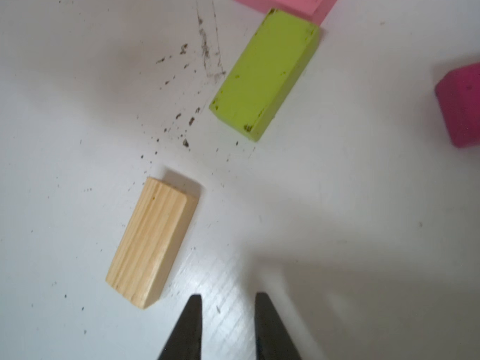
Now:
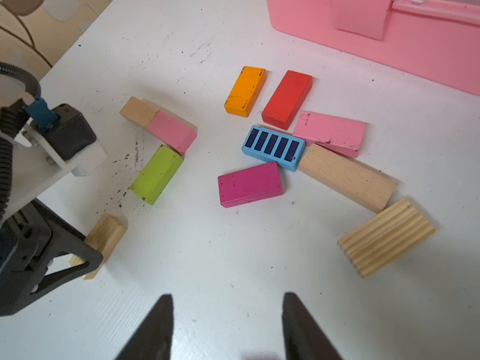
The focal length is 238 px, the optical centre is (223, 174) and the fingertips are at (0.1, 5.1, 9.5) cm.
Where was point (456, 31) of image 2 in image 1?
out of view
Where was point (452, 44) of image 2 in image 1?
out of view
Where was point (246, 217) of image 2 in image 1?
out of view
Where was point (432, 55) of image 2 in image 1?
out of view
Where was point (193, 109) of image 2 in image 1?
out of view
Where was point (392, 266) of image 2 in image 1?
out of view
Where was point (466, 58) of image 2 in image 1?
out of view
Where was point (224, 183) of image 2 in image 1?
[477, 85]
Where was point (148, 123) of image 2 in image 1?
out of view
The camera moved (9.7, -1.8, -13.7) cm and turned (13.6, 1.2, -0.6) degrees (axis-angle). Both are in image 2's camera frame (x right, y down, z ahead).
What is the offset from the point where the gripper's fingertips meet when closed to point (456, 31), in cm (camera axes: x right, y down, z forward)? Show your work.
Same point in image 1: out of view, so can't triangulate
Depth ≈ 18.4 cm
Right of the camera ≈ 18.1 cm
Down from the camera ≈ -10.4 cm
From the fingertips = (right, down, depth) − fingertips = (18.1, -10.4, 18.4) − (0.1, 5.1, 9.5) = (18.0, -15.5, 8.9) cm
Is that point where the fingertips would close? no
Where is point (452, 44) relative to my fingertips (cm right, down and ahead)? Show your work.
Same point in image 1: out of view, so can't triangulate
Depth ≈ 19.4 cm
Right of the camera ≈ 18.7 cm
Down from the camera ≈ -10.0 cm
From the fingertips = (right, down, depth) − fingertips = (18.7, -10.0, 19.4) − (0.1, 5.1, 9.5) = (18.6, -15.1, 9.9) cm
Is that point where the fingertips would close? no
